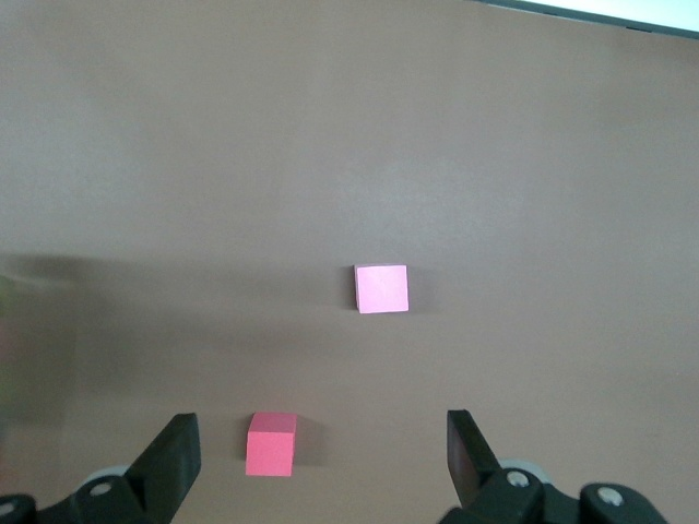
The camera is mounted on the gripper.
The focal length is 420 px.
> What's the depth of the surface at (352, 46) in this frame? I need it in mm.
576 mm
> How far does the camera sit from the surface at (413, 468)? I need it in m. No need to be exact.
0.61 m
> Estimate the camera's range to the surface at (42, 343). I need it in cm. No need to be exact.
58 cm
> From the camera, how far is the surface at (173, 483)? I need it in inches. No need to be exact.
5 in
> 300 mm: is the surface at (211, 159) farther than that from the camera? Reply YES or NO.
YES
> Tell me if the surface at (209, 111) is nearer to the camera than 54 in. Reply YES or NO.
YES
